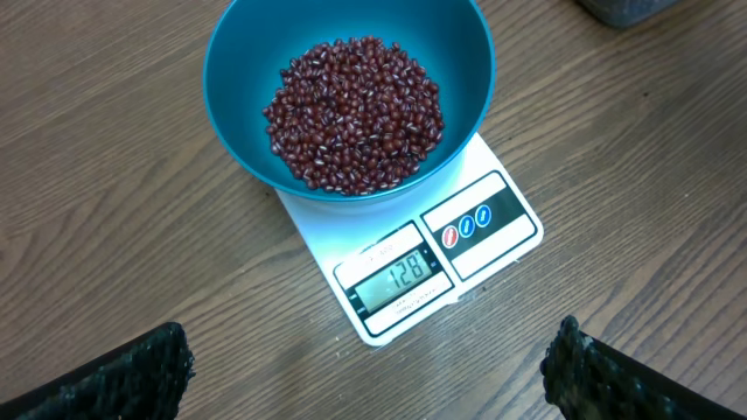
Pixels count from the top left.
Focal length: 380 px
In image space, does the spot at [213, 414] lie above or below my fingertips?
below
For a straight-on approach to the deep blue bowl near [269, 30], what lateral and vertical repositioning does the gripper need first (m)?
left: 0.072 m, up: 0.069 m
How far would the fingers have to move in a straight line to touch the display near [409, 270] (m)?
0.172 m
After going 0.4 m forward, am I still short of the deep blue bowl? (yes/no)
no
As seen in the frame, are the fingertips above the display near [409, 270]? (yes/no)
no
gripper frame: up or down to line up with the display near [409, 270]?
down
